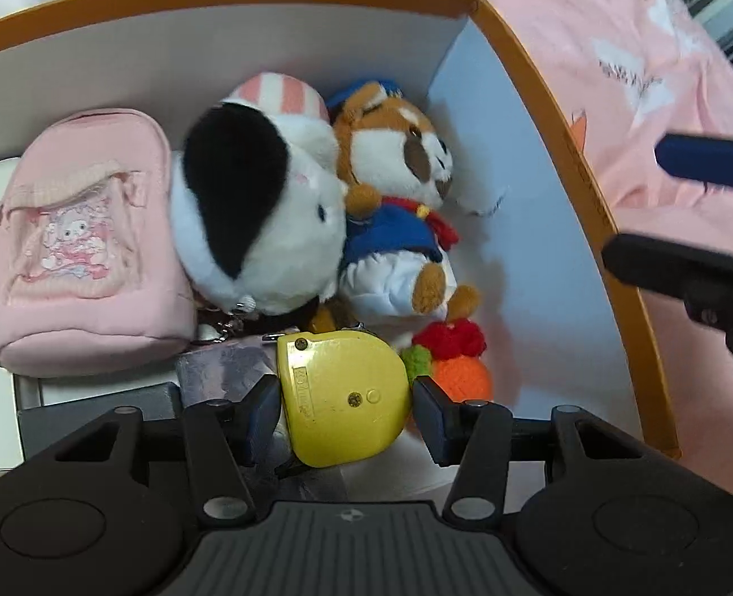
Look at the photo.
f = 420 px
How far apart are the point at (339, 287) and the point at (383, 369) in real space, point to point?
Roughly 0.052 metres.
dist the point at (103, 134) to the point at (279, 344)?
Roughly 0.122 metres.
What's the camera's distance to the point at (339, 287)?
Roughly 0.191 metres.
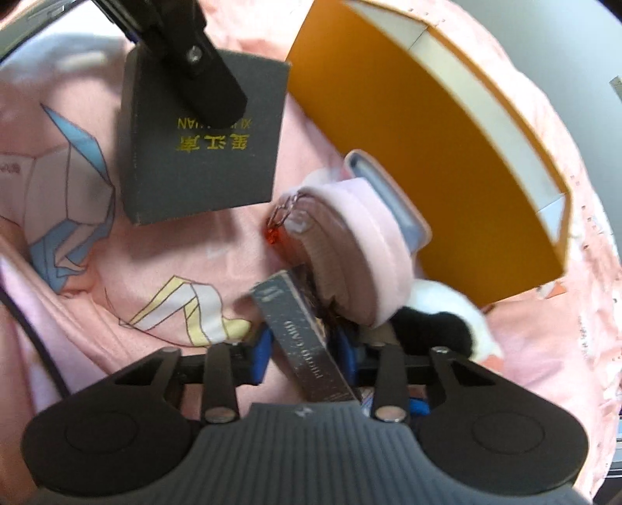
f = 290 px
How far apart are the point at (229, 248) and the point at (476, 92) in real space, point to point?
Roughly 0.354 metres.
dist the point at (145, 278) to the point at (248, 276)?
Roughly 0.060 metres.
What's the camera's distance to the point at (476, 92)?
Roughly 0.279 metres.
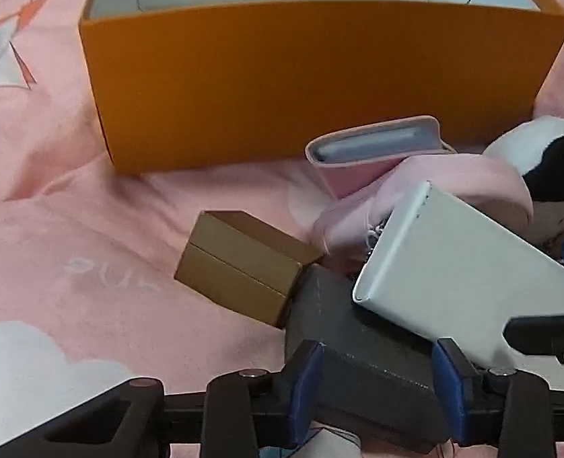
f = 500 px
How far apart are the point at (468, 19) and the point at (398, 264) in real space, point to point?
Roughly 0.159 metres.
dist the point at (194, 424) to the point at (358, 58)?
Roughly 0.234 metres.
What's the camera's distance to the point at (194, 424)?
Roughly 0.096 metres.
